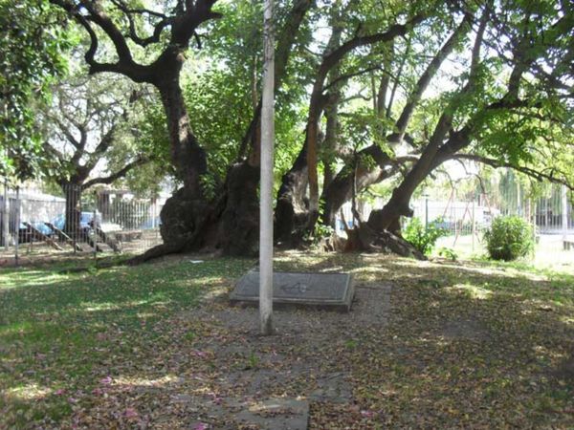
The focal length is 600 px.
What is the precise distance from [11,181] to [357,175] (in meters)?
10.1

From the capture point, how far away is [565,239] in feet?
78.0

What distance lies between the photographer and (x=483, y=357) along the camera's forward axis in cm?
659

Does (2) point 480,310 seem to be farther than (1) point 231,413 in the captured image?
Yes

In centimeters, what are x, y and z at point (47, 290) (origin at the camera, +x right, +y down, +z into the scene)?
(-451, 143, 1121)

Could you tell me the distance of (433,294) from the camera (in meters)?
10.2

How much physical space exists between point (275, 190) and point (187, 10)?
20.2 feet

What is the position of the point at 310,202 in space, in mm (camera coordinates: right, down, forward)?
(569, -314, 14461)

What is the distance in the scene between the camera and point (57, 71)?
9.16 m

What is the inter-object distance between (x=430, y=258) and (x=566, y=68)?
36.9ft

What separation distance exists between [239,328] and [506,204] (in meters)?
19.5

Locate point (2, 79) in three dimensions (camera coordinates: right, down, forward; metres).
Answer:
(-3.93, -1.87, 8.22)

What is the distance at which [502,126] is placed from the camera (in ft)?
32.1

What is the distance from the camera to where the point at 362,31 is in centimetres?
1238

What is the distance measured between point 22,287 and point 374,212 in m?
9.51

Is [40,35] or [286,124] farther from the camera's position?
[286,124]

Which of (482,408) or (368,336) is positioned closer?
(482,408)

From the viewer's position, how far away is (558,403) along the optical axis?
5.17m

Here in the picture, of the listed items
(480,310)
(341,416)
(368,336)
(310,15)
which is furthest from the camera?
(310,15)

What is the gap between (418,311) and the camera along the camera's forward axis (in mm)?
9008

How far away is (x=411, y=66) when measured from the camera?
13617 millimetres

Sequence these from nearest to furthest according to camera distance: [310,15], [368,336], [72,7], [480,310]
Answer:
[368,336]
[480,310]
[310,15]
[72,7]

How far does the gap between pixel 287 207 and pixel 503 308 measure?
741 centimetres
